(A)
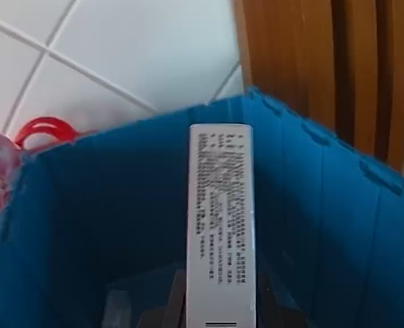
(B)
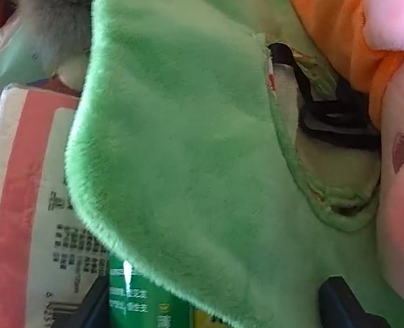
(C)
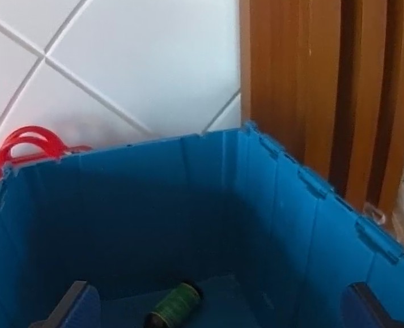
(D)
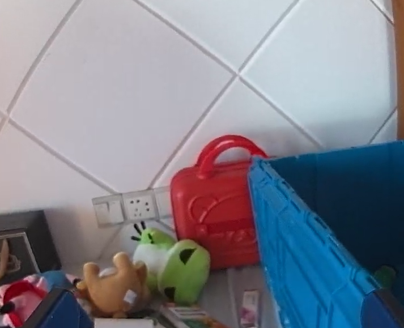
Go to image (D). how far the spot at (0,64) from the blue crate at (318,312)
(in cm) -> It comes to 87.9 centimetres.
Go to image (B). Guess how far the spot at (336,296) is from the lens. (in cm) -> 9.4 centimetres from the camera.
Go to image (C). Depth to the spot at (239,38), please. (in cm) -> The spot at (239,38) sits about 80.4 centimetres away.
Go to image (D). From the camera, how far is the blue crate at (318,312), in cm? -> Maybe 31.3 centimetres.
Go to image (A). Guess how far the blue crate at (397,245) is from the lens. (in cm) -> I'd estimate 28.8 centimetres.
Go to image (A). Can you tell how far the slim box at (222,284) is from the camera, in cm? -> Somewhere near 9.3 centimetres.
